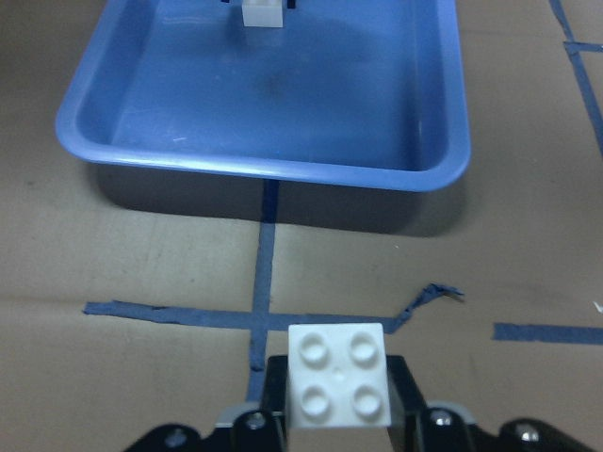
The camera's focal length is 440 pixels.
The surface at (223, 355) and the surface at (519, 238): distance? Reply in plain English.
Roughly 0.198 m.
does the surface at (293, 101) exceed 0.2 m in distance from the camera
yes
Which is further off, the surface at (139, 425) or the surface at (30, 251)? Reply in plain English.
That would be the surface at (30, 251).
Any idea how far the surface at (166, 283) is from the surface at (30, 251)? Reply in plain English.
Looks like 0.090 m.
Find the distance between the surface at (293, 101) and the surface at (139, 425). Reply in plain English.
Approximately 0.236 m.
